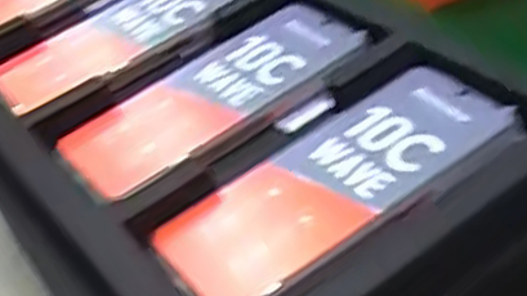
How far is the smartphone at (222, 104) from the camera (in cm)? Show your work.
Edge pixels: (82, 178), (345, 22)
Actual span across the line of sight: about 17.2 cm
Span in pixels = sqrt((345 - 82)^2 + (178 - 22)^2) = 306 px
Focal length: about 850 px
Distance = focal length * actual span / span in pixels = 850 * 17.2 / 306 = 47.8 cm
